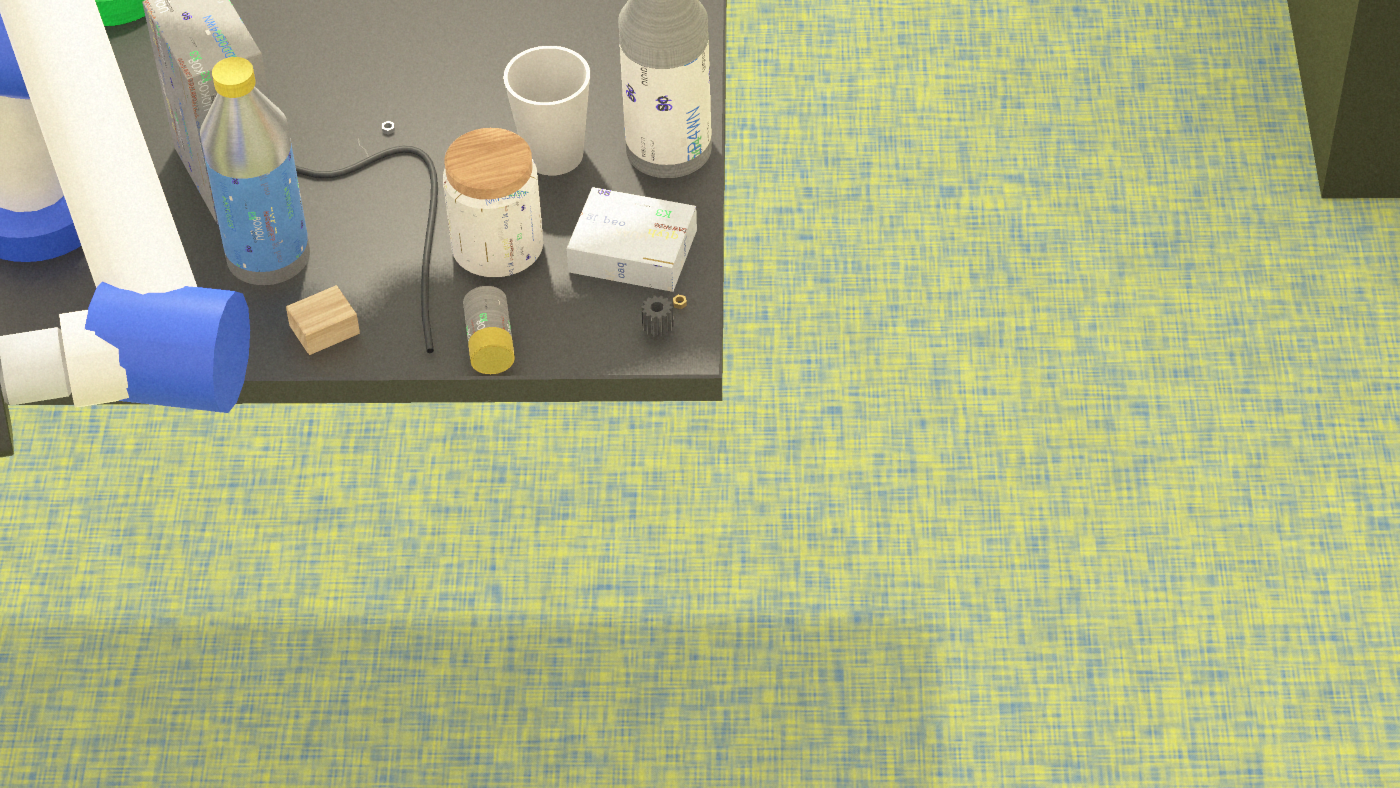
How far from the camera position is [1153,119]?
3399 millimetres

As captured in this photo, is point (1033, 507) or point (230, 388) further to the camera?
point (1033, 507)

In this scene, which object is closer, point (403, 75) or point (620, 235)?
point (620, 235)

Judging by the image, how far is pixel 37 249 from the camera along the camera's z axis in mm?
2306

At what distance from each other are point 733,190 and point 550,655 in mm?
665

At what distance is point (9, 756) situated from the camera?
9.393 ft

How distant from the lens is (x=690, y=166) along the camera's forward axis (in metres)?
2.361

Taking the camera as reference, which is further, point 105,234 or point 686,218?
point 686,218

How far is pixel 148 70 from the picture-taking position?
246.1 cm

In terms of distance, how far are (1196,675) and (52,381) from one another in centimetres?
127.7

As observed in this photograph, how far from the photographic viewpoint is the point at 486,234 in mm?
2254

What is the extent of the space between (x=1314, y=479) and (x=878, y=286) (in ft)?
1.698

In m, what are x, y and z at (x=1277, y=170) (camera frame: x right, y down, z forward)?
(0.648, -0.251, 3.341)

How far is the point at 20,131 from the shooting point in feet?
7.369

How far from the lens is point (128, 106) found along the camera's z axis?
7.000ft

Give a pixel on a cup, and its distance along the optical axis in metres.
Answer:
(550,105), 2.298 metres

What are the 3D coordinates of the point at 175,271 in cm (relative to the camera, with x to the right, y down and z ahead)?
(-36.8, -8.6, 209.0)

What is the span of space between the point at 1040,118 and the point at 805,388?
1.608 ft
